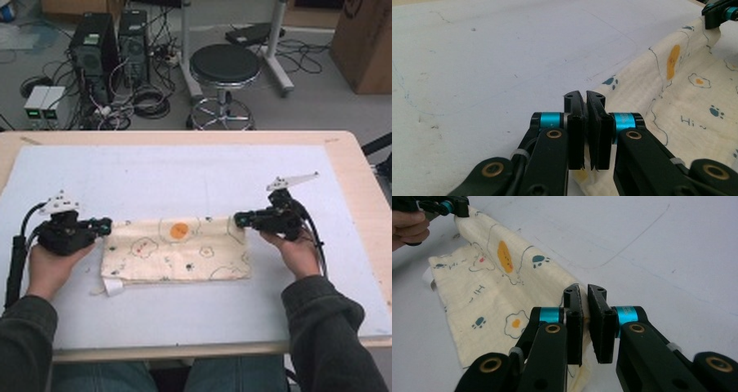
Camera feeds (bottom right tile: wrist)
Which is the far one, the surface at (474, 249) or the surface at (569, 268)?
the surface at (474, 249)
Distance, the surface at (582, 270) to the cloth located at (494, 290)?
10.7 centimeters
Depth of the cloth located at (494, 290) from the viewer?
21.1 centimeters
Work out how far the surface at (724, 358) is from the camera's viewpoint.
5.4 centimeters
how far is the surface at (544, 289) from the surface at (474, 249) in real life
18.1 centimeters
How far is the surface at (480, 309) from me, looking through this camera?
20.0 centimeters
